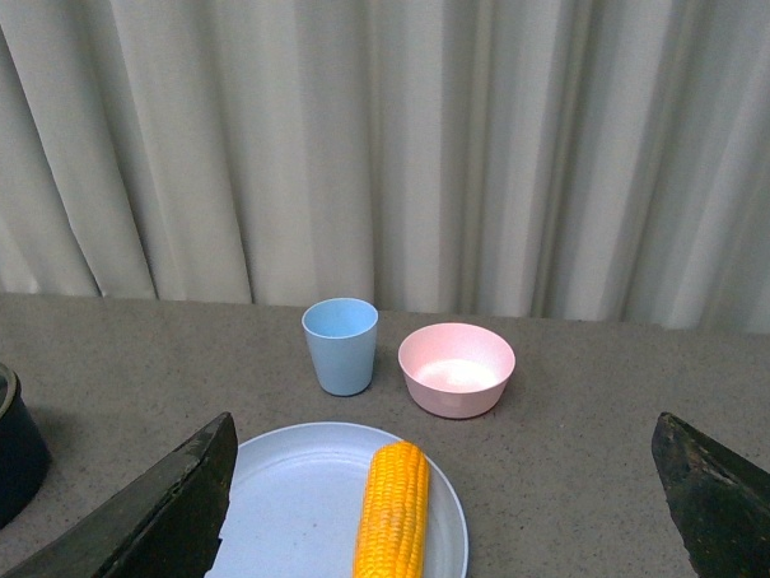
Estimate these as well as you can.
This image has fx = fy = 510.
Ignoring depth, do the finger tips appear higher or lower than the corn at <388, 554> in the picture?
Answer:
higher
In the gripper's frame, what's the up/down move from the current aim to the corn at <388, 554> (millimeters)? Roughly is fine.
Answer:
down 230 millimeters
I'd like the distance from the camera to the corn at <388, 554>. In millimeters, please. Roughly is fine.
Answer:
roughly 327 millimeters
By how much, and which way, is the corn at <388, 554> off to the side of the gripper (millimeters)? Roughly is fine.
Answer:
left 12 millimeters
